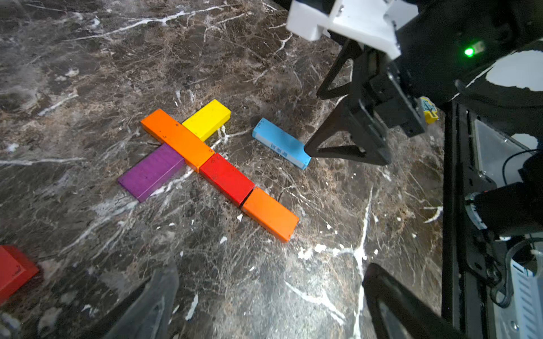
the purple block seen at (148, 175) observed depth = 20 centimeters
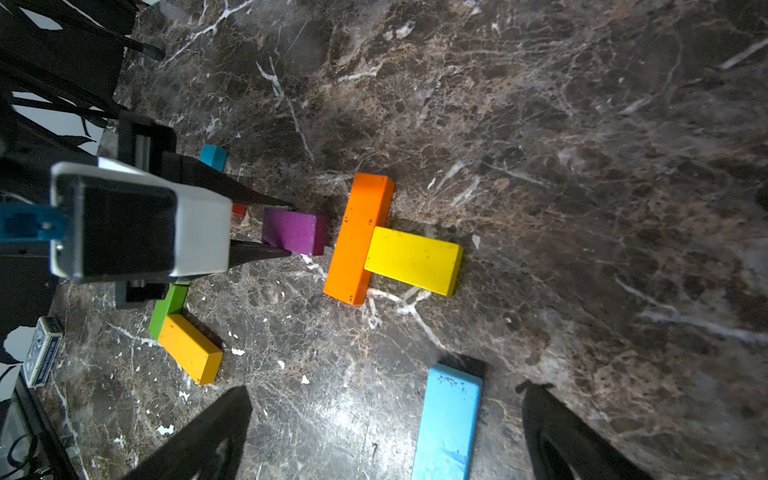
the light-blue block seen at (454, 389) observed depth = 15 centimeters
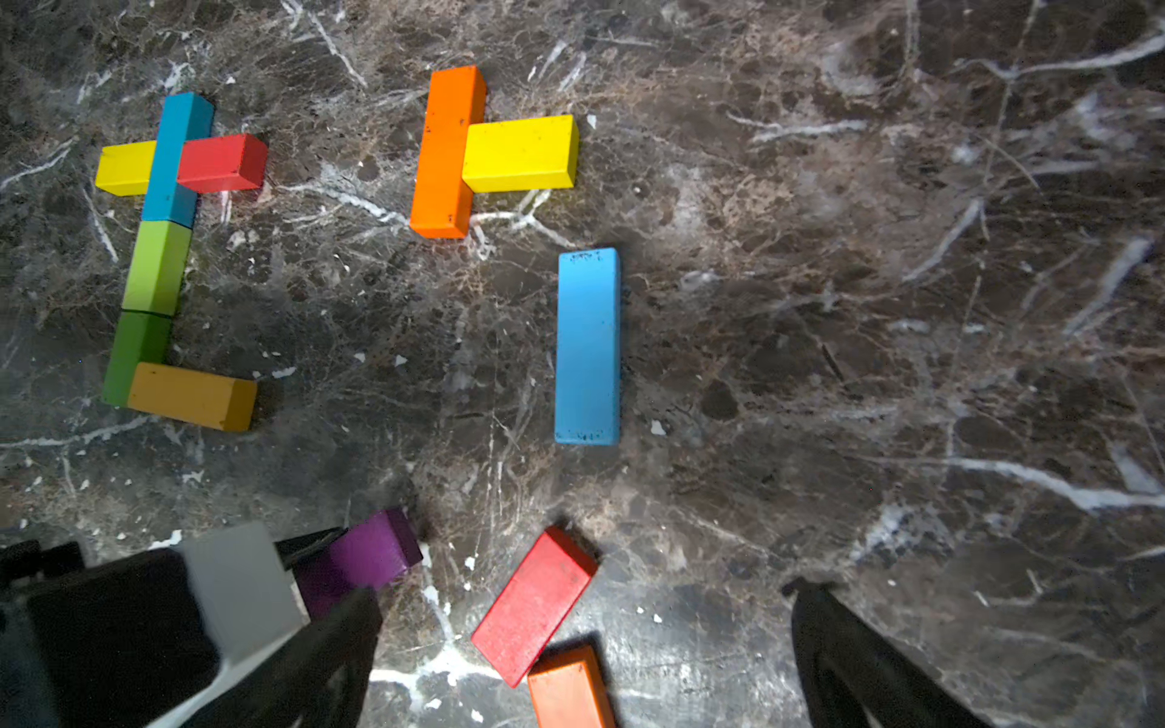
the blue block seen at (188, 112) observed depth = 29 centimeters
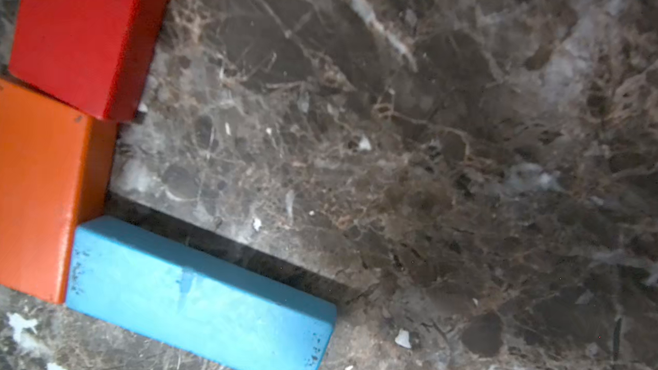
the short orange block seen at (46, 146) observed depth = 10 centimeters
